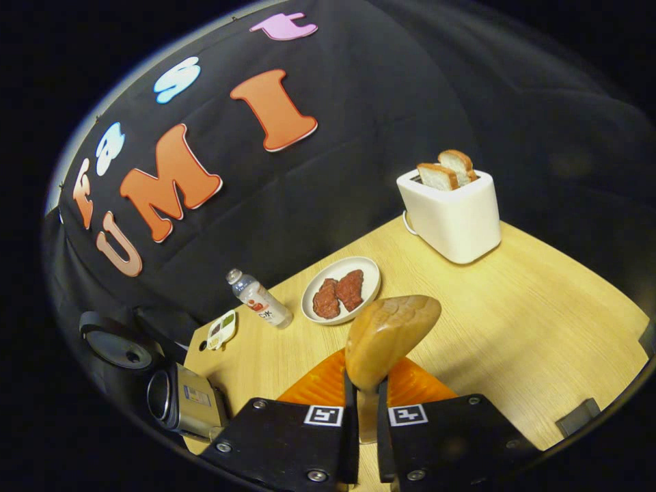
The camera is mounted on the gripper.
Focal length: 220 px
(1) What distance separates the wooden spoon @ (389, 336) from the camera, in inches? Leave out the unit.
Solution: 3.0
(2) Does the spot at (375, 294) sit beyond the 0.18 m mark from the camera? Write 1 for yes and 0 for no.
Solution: 1
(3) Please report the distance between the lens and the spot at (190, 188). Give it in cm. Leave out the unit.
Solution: 54.8
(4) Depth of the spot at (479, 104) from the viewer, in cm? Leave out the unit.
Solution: 39.6
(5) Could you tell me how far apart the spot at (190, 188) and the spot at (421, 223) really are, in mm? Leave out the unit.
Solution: 640
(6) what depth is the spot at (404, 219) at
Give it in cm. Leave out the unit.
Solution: 56.9
